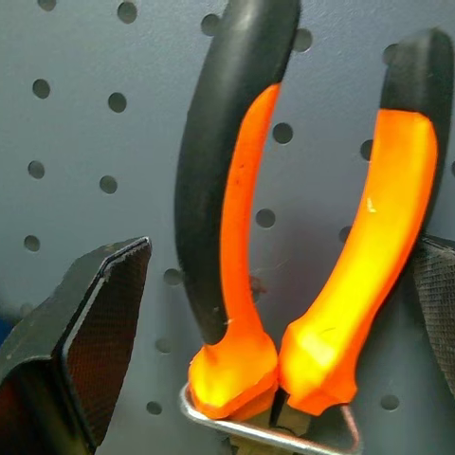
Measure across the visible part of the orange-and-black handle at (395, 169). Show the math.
Actual size ≈ 9.2 cm
Opposite edges: (303, 409), (448, 36)
Apparent size = √((448 − 303)² + (409 − 36)²) = 400 px
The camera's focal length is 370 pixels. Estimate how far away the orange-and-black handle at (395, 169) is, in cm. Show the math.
Depth = focal length × actual size ÷ apparent size = 370 × 9.2 ÷ 400 = 8.5 cm
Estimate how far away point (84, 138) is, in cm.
12.4
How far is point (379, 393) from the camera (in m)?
0.128
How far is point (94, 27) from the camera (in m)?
0.117
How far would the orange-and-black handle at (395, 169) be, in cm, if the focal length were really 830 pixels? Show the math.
Depth = focal length × actual size ÷ apparent size = 830 × 9.2 ÷ 400 = 19.1 cm
